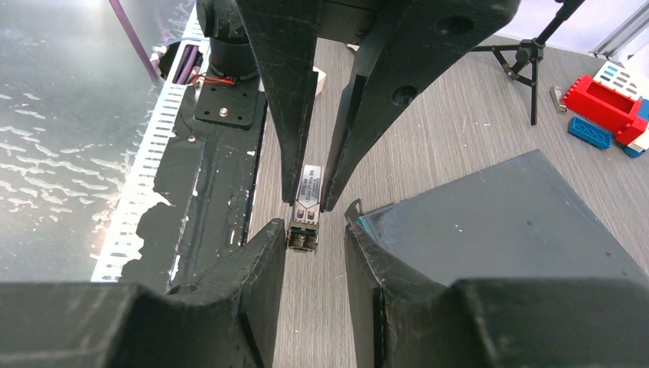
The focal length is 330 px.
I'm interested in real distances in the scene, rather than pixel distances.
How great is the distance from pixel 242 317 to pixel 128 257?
0.29 metres

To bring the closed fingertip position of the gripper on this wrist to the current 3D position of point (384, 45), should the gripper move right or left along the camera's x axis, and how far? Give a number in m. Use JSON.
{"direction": "right", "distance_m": 0.019}

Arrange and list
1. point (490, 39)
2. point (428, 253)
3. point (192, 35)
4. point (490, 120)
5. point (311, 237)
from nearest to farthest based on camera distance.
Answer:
point (311, 237)
point (428, 253)
point (192, 35)
point (490, 120)
point (490, 39)

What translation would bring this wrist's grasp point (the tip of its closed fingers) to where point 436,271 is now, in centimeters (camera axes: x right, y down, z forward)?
(11.6, 6.3, 17.3)

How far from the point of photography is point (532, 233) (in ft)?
1.21

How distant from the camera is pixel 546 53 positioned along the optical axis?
0.64 m

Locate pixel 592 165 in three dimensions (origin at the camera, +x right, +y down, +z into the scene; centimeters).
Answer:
(42.4, -3.4, 51.0)

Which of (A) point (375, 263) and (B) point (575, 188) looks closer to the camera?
(A) point (375, 263)

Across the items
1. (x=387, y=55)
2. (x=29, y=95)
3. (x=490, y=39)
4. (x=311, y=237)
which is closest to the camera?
(x=387, y=55)

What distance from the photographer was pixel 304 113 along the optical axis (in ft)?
0.38

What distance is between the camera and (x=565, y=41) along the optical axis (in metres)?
0.72

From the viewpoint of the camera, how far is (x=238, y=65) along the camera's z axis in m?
0.42

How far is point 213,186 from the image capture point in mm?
365

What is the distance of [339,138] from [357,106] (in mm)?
23

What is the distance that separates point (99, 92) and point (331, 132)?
286mm

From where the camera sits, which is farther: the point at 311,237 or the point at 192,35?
the point at 192,35

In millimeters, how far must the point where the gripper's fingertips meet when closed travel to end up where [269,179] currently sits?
244

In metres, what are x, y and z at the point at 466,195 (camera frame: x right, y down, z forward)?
(0.166, 0.008, 0.376)

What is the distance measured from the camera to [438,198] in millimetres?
366

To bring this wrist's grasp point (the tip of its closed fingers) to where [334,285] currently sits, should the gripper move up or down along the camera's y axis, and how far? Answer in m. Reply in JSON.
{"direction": "down", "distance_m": 0.082}

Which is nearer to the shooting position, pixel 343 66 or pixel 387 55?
pixel 387 55

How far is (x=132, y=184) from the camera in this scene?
1.137 feet

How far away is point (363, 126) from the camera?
11.7 cm

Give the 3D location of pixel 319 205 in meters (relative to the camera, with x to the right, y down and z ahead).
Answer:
(0.000, 0.008, 0.156)

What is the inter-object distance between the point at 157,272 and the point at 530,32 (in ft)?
2.62

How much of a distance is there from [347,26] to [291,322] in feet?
0.90

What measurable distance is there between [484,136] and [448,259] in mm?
252
